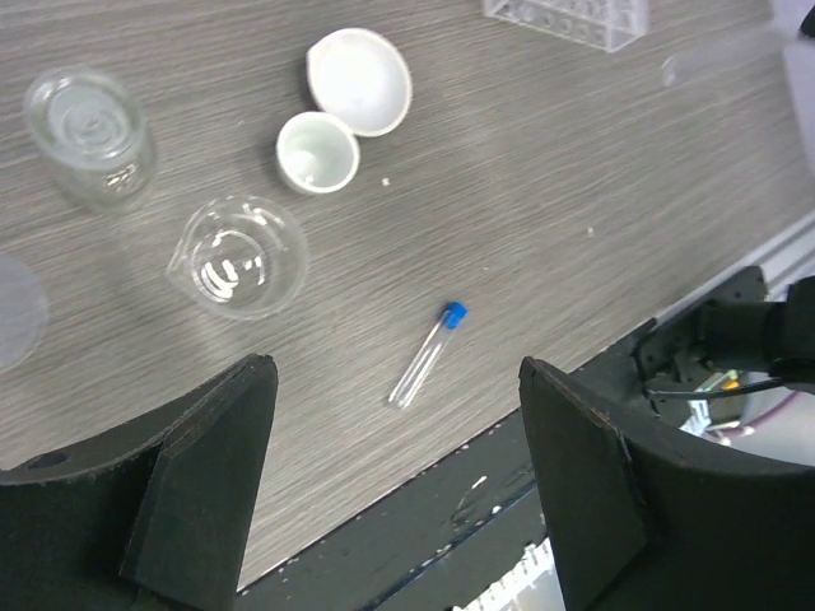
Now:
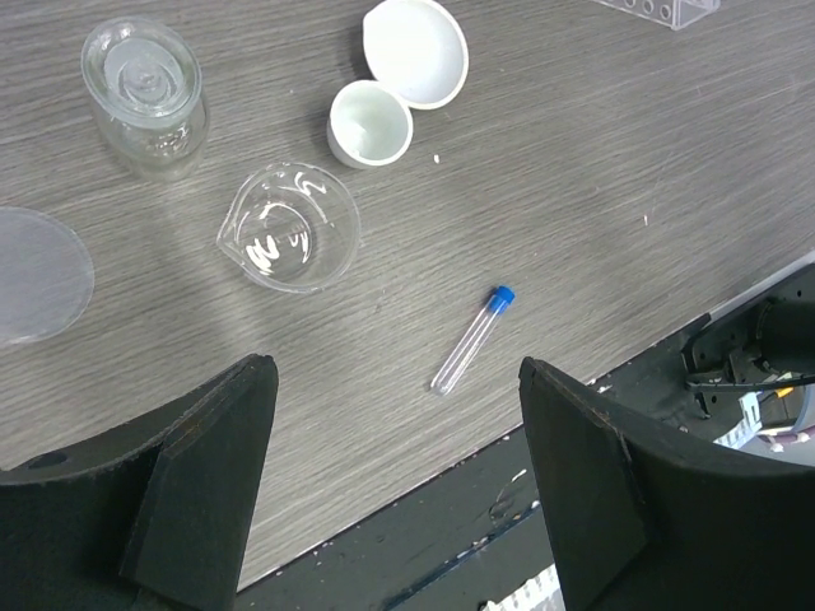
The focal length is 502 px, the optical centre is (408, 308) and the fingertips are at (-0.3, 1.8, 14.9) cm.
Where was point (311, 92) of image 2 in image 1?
[260, 122]
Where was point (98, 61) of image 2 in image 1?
[41, 110]
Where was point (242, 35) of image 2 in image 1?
[190, 70]
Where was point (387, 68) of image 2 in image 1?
[334, 97]
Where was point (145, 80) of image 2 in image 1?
[90, 125]
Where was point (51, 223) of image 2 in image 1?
[3, 259]
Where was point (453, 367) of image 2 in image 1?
[410, 381]
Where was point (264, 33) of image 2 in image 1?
[211, 68]
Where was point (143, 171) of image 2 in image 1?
[94, 206]
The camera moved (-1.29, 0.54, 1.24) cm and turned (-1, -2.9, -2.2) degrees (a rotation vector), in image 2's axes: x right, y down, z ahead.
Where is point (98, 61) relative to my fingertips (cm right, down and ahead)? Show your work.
Match in image 1: (41, 110)
Lens distortion: small
Without the rotation = (41, 110) rotated by (1, 2.9, 2.2) degrees = (84, 94)
Shift in y = 94 - 61 = 33 px
Pixels from centre = 94 - 308 = -214 px
Depth = (focal length * move down - pixels from centre * move ahead) / shift = (502 * 0.54 - (-214) * 1.24) / 33 = (271.08 - (-265.36)) / 33 = 536.44 / 33 = 16.3 cm
Right of the camera ~ -10.3 cm
Down from the camera ~ -8.2 cm
From the fingertips = (right, down, depth) - fingertips = (-10.3, -8.2, 16.3) - (-0.3, 1.8, 14.9) = (-10.0, -10.0, 1.4) cm
Is that point where the fingertips would close? no
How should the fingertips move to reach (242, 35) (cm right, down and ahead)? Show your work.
Match in image 1: (190, 70)
Lens distortion: small
Without the rotation = (190, 70) rotated by (1, 2.9, 2.2) degrees = (227, 56)
Shift in y = 56 - 35 = 21 px
Pixels from centre = 56 - 308 = -252 px
Depth = (focal length * move down - pixels from centre * move ahead) / shift = (502 * 0.54 - (-252) * 1.24) / 21 = (271.08 - (-312.48)) / 21 = 583.56 / 21 = 27.8 cm
Right of the camera ~ -9.3 cm
Down from the camera ~ -15.3 cm
From the fingertips = (right, down, depth) - fingertips = (-9.3, -15.3, 27.8) - (-0.3, 1.8, 14.9) = (-9.0, -17.1, 12.9) cm
Is that point where the fingertips would close? no
